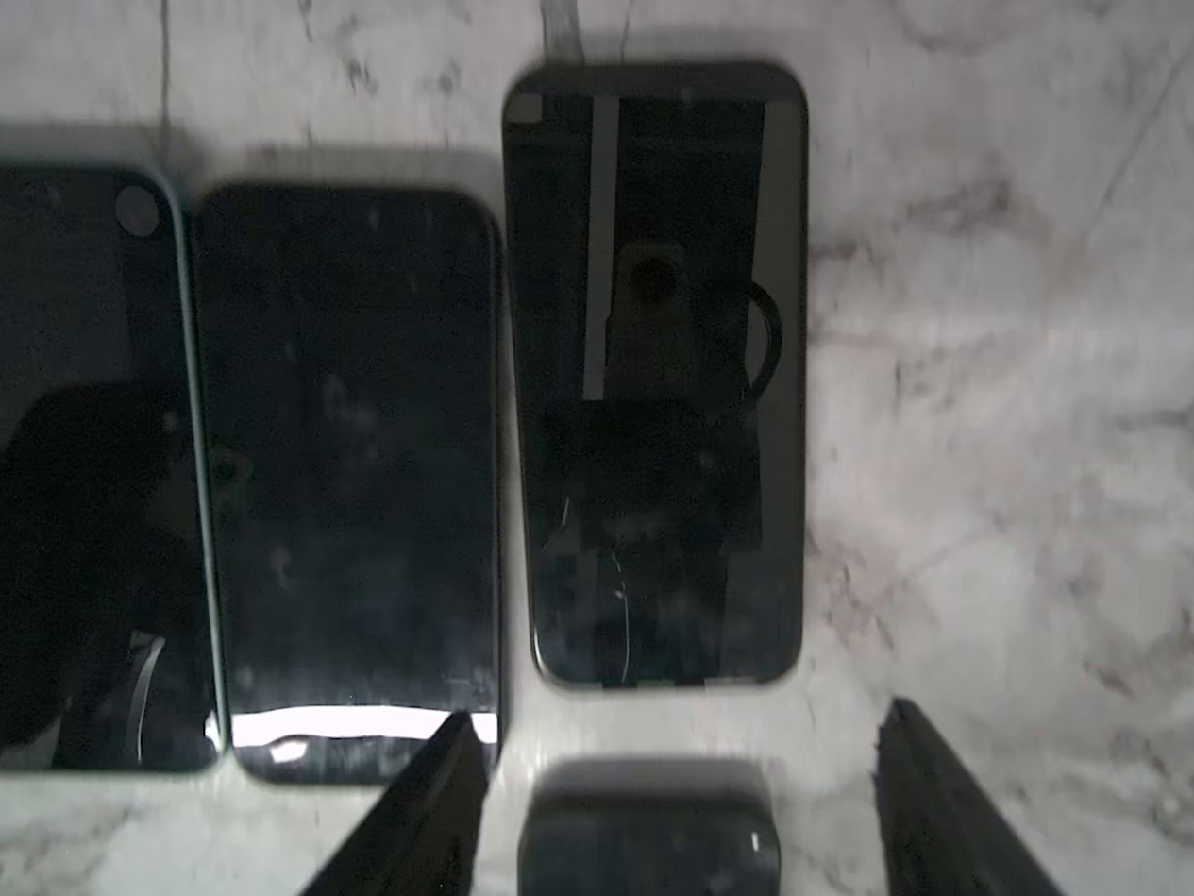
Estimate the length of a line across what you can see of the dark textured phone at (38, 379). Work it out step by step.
Real size ≈ 14.3 cm
Opposite edges: (22, 164), (69, 768)
Size in the image = sqrt((69 - 22)^2 + (768 - 164)^2) = 606 px
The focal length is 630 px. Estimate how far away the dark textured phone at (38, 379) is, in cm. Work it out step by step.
Distance = focal length * real size / size in the image = 630 * 14.3 / 606 = 14.9 cm
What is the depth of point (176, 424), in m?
0.15
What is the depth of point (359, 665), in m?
0.16
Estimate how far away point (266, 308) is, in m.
0.15
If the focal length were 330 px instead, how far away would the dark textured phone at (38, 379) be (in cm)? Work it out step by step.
Distance = focal length * real size / size in the image = 330 * 14.3 / 606 = 7.8 cm
